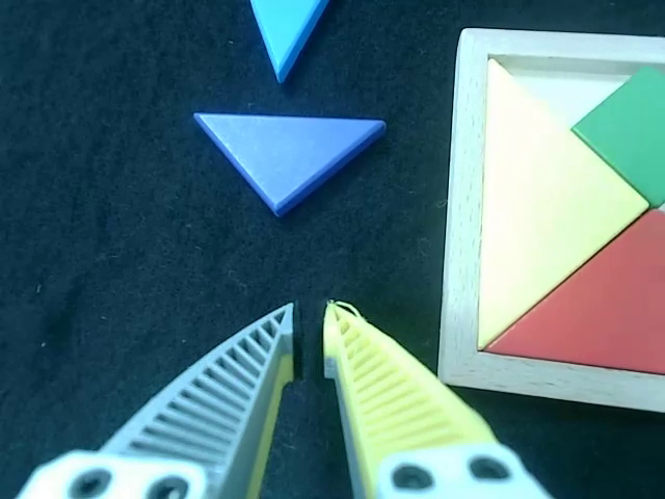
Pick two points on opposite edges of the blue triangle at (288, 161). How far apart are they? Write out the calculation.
Actual size ~ 3.2 cm
Endpoints: (286, 212), (290, 117)
Size in pixels = sqrt((290 - 286)**2 + (212 - 117)**2) = 95 px
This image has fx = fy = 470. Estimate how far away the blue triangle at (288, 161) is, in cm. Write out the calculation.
Depth = focal length * actual size / size in pixels = 470 * 3.2 / 95 = 15.8 cm
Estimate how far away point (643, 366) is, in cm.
13.4
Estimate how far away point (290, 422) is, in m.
0.142
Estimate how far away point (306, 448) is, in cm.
14.0
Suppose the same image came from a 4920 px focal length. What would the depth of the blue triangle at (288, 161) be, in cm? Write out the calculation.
Depth = focal length * actual size / size in pixels = 4920 * 3.2 / 95 = 165.7 cm
